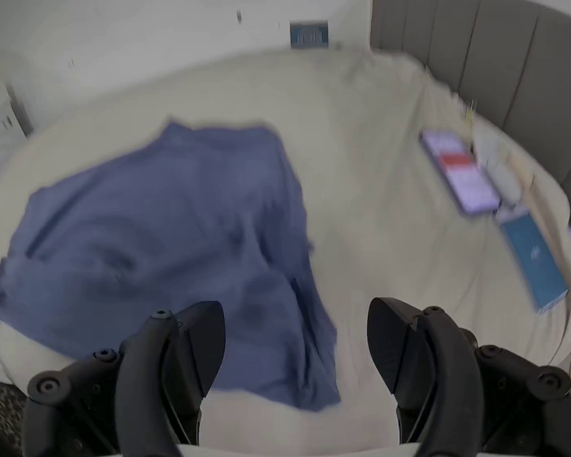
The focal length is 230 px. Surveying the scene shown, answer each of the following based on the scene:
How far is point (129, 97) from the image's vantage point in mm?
650

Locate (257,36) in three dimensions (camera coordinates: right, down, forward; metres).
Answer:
(-0.142, -0.846, 0.773)

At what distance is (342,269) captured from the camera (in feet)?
0.734

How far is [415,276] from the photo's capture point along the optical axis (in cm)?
20.8

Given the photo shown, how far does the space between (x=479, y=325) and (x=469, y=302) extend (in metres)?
0.029

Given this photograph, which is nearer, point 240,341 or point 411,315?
point 411,315

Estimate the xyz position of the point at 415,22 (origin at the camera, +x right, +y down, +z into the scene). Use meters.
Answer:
(0.375, -0.586, 0.402)

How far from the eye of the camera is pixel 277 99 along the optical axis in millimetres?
432

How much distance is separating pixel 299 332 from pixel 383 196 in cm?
18.7

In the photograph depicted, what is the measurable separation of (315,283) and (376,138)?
25.0cm

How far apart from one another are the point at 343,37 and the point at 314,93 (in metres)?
0.723

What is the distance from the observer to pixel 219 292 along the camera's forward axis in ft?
0.703

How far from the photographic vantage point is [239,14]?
680 mm

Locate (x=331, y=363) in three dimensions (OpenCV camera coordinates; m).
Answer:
(0.037, 0.117, 0.173)

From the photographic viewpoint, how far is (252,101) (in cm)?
44.1

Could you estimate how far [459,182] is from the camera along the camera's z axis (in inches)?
10.09

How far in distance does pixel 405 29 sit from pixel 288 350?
0.851m

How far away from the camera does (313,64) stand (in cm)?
57.2

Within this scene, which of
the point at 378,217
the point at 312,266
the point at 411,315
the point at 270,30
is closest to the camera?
the point at 411,315

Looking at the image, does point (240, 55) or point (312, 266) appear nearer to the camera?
point (312, 266)

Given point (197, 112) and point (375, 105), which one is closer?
point (375, 105)

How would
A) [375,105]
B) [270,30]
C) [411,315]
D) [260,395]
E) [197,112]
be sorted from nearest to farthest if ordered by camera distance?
[411,315]
[260,395]
[375,105]
[197,112]
[270,30]

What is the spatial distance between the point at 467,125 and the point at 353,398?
0.475 meters
